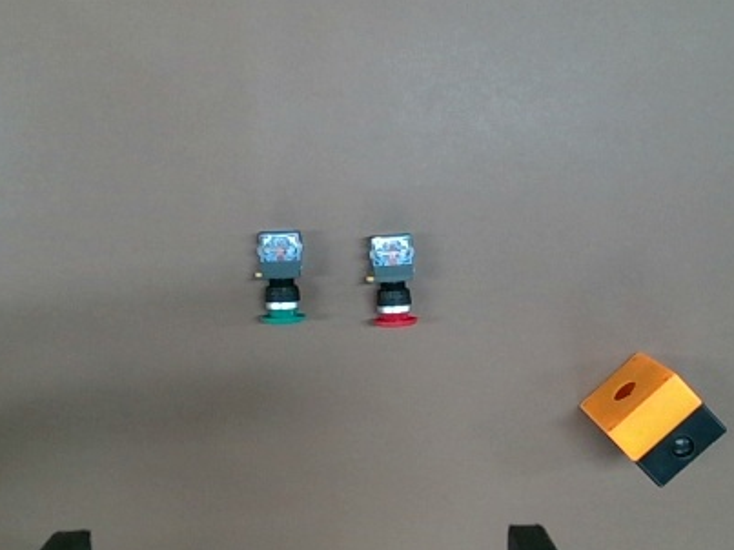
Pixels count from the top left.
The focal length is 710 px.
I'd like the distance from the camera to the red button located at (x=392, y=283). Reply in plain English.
From the lens, the red button located at (x=392, y=283) is about 59 cm away.
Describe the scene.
Two small push-button switch assemblies, one with a green cap and one with a red cap, lie side by side on a plain grey-brown surface. To the lower right is a yellow-orange and black box with a hole in it, set at an angle. Two dark gripper tips show at the bottom edge.
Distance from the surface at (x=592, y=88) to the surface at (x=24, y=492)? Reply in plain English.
The distance of the surface at (x=24, y=492) from the surface at (x=592, y=88) is about 62 cm.
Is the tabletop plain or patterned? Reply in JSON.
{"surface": "plain"}
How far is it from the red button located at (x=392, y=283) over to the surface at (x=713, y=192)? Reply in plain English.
The distance separating the red button located at (x=392, y=283) and the surface at (x=713, y=192) is roughly 29 cm.
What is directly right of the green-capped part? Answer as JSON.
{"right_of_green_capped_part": "red-capped push-button switch"}
